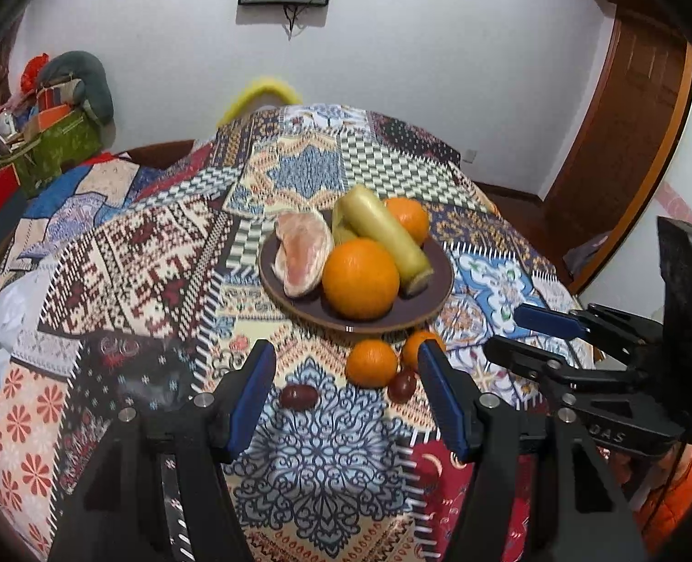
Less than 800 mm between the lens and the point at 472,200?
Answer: yes
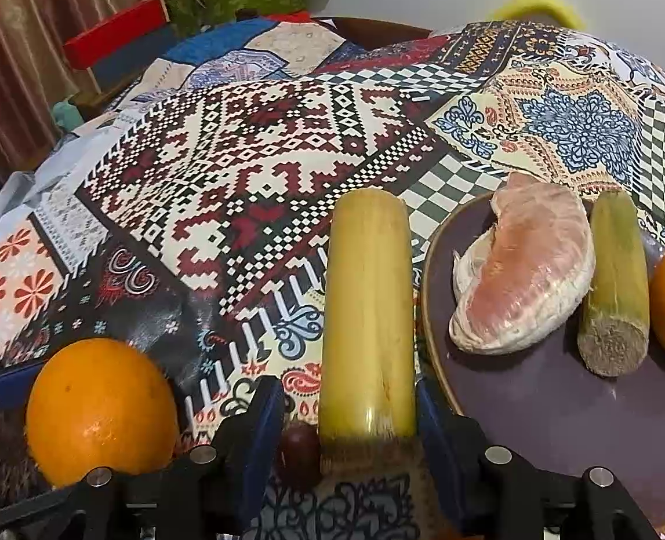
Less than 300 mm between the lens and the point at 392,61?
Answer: no
